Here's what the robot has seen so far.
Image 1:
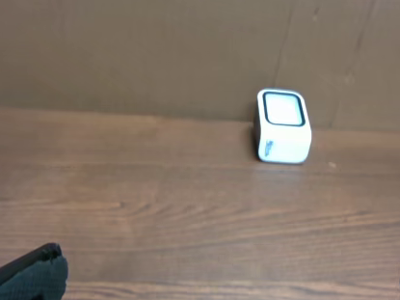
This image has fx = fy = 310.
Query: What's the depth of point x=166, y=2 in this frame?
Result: 54.4 cm
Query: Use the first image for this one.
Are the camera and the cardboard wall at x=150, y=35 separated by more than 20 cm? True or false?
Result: True
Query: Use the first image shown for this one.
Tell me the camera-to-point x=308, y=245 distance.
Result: 40.5 cm
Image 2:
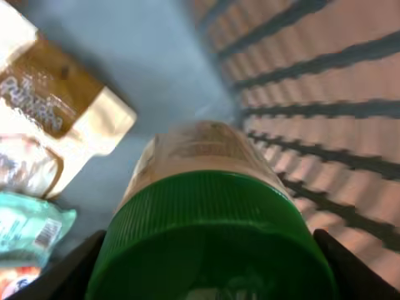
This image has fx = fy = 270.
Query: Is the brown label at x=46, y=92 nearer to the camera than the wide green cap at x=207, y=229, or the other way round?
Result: The wide green cap
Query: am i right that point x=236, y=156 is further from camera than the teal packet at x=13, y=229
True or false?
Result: False
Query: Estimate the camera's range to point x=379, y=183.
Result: 15.0 cm
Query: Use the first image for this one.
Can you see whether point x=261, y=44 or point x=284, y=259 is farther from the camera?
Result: Point x=261, y=44
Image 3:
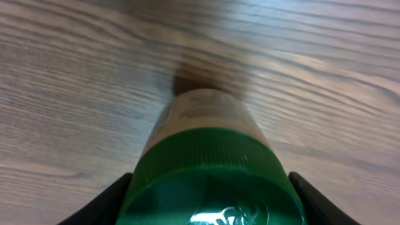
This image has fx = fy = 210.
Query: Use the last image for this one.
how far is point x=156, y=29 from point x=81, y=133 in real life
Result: 11.8 cm
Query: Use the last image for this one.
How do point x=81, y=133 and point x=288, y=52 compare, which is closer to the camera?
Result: Point x=288, y=52
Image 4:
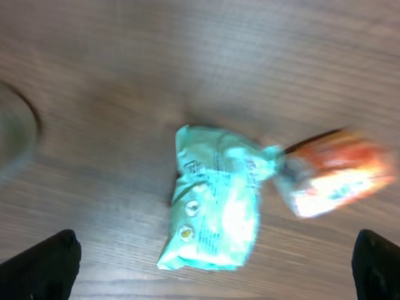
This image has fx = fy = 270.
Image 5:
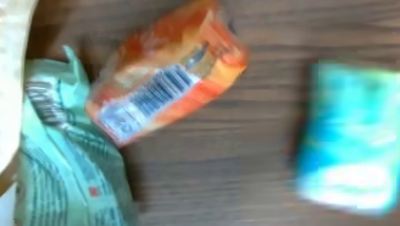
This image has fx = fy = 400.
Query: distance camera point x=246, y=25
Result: 21.0 cm
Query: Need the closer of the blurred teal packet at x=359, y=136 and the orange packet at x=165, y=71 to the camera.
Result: The orange packet
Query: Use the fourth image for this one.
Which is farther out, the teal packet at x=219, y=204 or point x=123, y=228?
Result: Point x=123, y=228
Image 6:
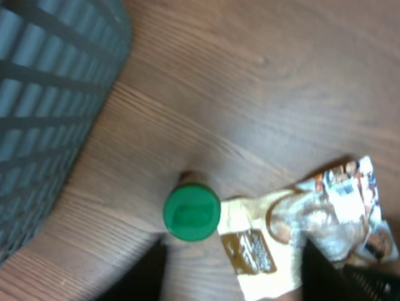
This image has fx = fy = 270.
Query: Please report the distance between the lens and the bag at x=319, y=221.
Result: 38.2 cm
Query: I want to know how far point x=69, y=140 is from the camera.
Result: 31.1 cm
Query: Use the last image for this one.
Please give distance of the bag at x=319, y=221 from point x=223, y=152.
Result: 17.3 cm
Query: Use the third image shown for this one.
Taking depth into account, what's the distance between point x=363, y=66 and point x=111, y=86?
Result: 18.3 cm
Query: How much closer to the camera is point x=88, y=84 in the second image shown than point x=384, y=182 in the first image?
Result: 27.6 cm
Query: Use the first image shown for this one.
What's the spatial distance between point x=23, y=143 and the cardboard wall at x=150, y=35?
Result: 28.9 cm
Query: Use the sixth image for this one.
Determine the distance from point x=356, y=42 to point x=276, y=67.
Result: 11.6 cm
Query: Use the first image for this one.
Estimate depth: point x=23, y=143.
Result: 54.4 cm
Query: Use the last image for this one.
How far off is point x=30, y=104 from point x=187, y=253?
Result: 28.9 cm
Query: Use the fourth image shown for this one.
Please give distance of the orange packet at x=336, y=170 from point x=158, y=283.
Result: 19.6 cm
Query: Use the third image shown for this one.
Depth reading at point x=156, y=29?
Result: 13.4 cm
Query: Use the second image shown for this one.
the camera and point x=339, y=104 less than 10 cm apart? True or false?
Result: False
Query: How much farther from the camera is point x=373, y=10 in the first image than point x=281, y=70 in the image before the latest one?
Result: 32.4 cm
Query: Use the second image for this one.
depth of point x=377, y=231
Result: 13.7 cm
